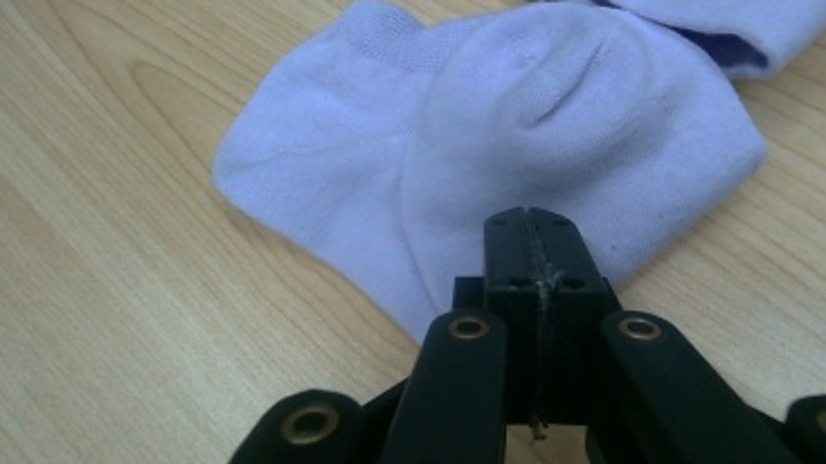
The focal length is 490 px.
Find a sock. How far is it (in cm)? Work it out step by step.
Pixel: (415, 127)
Edge pixels: (335, 265), (637, 19)
Size in pixels = √((637 - 335)² + (265 - 19)²) = 390 px
Actual size ≈ 8.1 cm
Depth = focal length × actual size / size in pixels = 490 × 8.1 / 390 = 10.2 cm
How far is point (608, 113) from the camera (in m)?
0.09
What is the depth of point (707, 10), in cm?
10.9
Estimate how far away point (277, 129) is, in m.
0.13
